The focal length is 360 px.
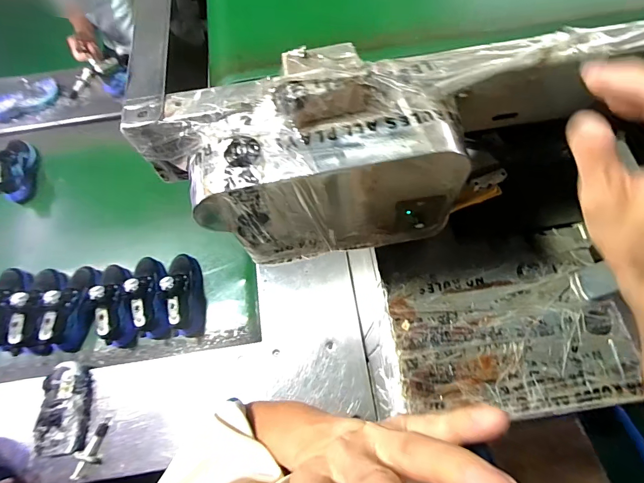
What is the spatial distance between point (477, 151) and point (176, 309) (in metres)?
0.74

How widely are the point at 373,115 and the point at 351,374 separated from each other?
67.6 centimetres

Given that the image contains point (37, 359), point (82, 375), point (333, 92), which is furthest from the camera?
point (37, 359)

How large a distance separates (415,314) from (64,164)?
114.4cm

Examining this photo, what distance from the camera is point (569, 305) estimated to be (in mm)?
489

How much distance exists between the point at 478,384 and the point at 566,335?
0.14 metres

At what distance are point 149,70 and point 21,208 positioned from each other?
99.0 cm

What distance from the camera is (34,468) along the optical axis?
80.5cm

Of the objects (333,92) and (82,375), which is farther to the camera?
(82,375)

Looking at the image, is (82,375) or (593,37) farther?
(82,375)

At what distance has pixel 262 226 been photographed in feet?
1.32

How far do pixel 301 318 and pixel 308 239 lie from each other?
504 mm

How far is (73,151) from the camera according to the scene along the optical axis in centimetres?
113.3

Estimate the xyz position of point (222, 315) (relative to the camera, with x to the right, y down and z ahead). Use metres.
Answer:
(-0.262, 0.193, 0.956)

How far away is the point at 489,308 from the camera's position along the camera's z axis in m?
0.49

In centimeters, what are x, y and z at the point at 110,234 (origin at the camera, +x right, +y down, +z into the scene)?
(-75.7, -2.6, 130.2)

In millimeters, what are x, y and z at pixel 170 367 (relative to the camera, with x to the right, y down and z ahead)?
(-376, 312, 900)

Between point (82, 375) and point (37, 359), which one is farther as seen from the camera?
point (37, 359)

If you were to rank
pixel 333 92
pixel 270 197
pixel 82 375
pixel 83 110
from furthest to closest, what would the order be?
pixel 83 110
pixel 82 375
pixel 270 197
pixel 333 92

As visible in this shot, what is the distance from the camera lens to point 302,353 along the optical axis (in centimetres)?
88.5

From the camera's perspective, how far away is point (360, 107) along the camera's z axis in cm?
33.1

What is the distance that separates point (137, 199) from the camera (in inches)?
52.23

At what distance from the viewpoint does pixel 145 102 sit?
1.162 feet
